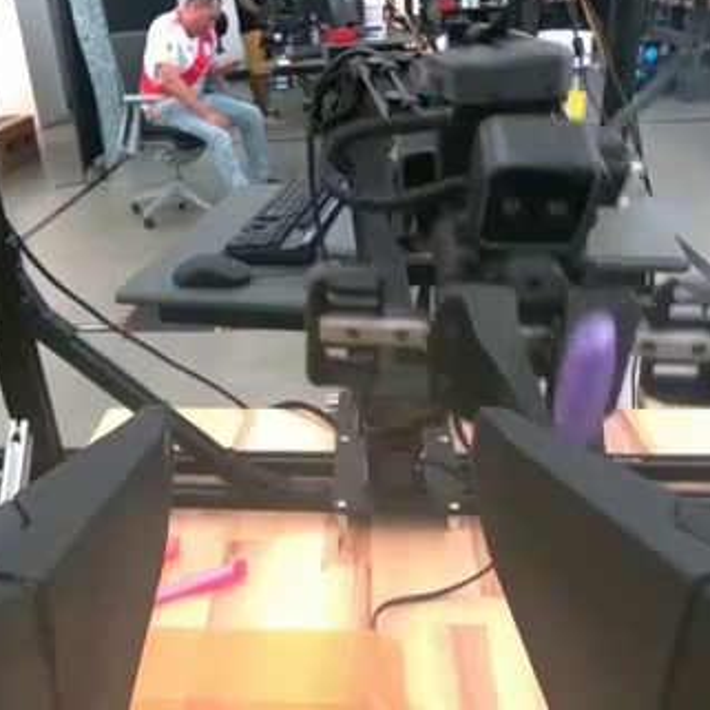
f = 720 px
1. remaining fingertip advance to the purple marker (centimeters)?
about 13.5 cm
2. Q: lateral offset of the purple marker from the end effector's fingertips. Use centimeters.
10.5 cm right
